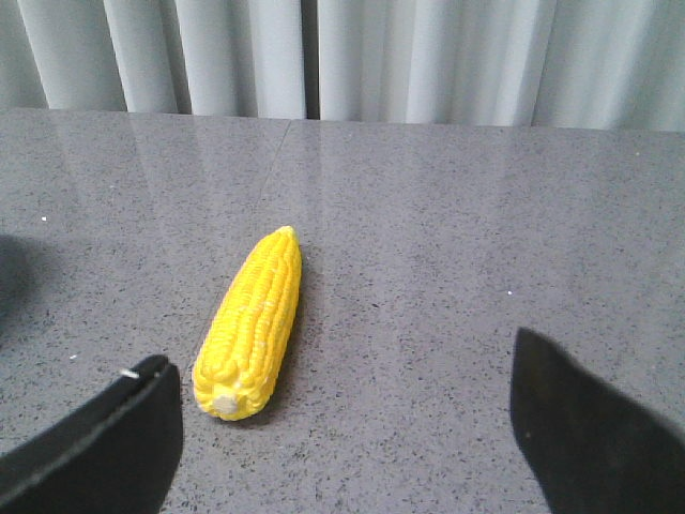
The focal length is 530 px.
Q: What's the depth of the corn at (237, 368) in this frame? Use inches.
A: It's about 11.5 inches away.
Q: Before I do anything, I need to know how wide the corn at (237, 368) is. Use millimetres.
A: It measures about 48 millimetres.
